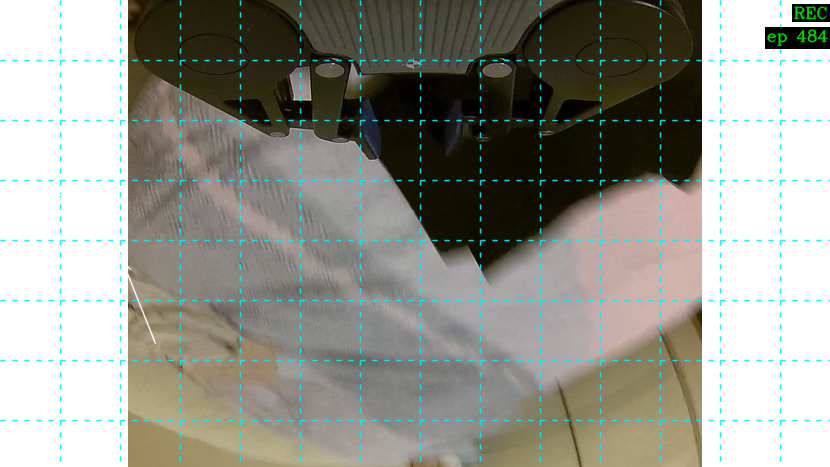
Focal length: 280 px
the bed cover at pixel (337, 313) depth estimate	15 inches
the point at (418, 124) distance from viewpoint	6 inches
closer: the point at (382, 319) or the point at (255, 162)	the point at (255, 162)
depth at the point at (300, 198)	9 inches
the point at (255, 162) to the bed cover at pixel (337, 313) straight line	10 inches
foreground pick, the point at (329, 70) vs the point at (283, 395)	the point at (329, 70)
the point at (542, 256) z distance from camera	14 inches
